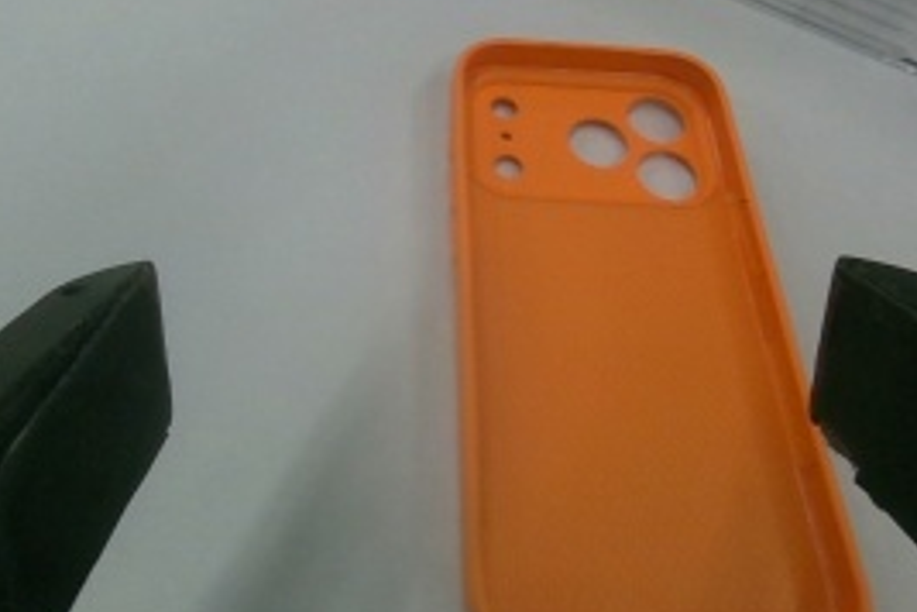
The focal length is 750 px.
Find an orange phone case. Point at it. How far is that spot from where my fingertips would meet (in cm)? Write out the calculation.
Where the fingertips would meet: at (480, 297), depth ≈ 11.4 cm
Orange phone case: at (661, 548), depth ≈ 14.8 cm
Ahead = object depth - fingertip depth = 14.8 - 11.4 = 3.4 cm
Right of the fingertips ≈ 3.9 cm
Down from the fingertips ≈ 5.3 cm
Total distance = √(ahead² + right² + down²) = √(3.4² + 3.9² + 5.3²) = 7.4 cm
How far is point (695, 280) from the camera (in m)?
0.184
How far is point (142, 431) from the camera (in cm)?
8.2
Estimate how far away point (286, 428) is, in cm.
15.5
